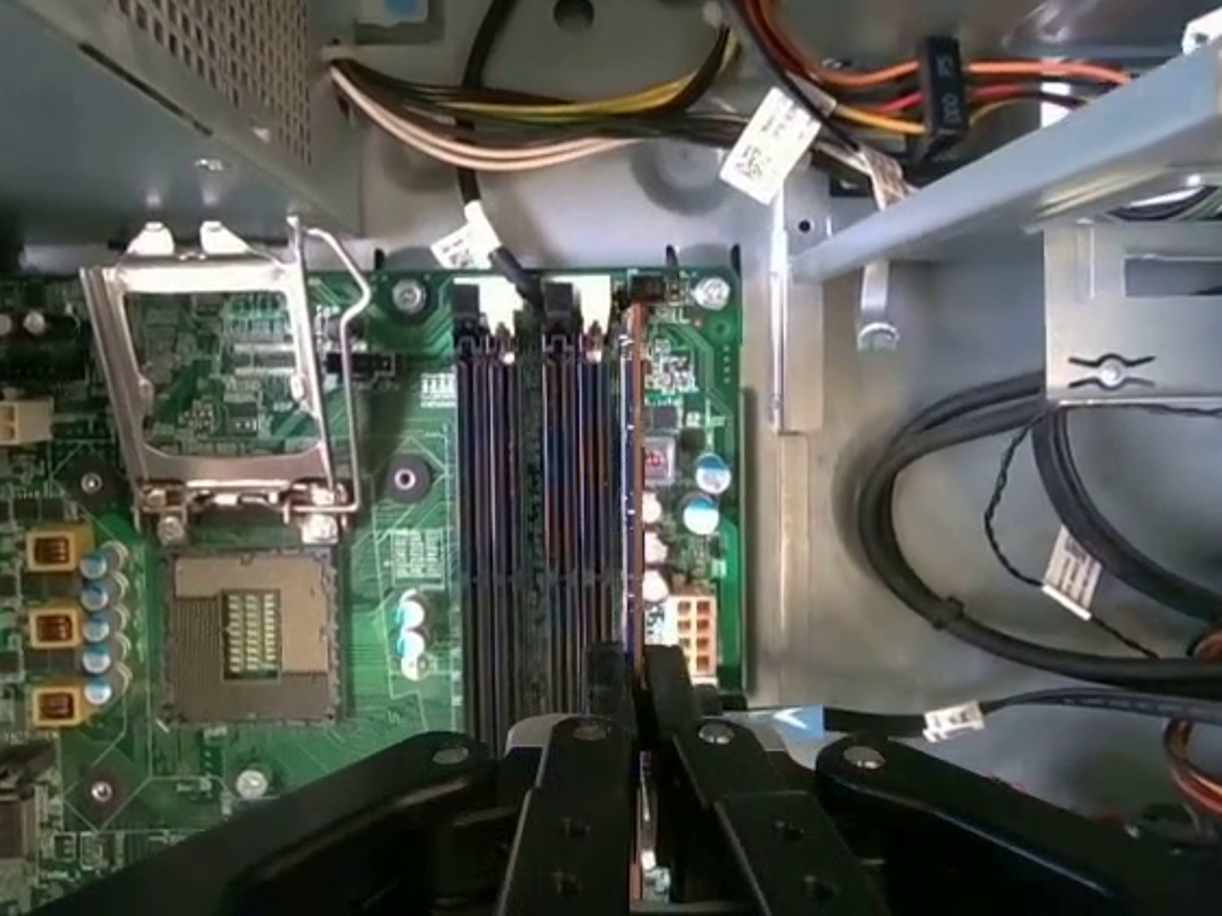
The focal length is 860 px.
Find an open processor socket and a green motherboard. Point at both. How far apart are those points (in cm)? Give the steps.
Open processor socket: at (252, 624), depth ≈ 20.5 cm
Green motherboard: at (404, 528), depth ≈ 20.6 cm
Difference across the image ≈ 4.3 cm
Depth difference = 20.6 - 20.5 = 0.1 cm
Distance = √(difference across the image² + depth difference²) = √(4.3² + 0.1²) = 4.3 cm
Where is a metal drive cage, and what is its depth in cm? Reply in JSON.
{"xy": [1097, 159], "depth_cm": 8.9}
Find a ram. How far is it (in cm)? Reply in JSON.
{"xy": [634, 485], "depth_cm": 19.7}
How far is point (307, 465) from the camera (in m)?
0.199
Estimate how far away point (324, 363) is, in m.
0.192
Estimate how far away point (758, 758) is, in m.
0.106
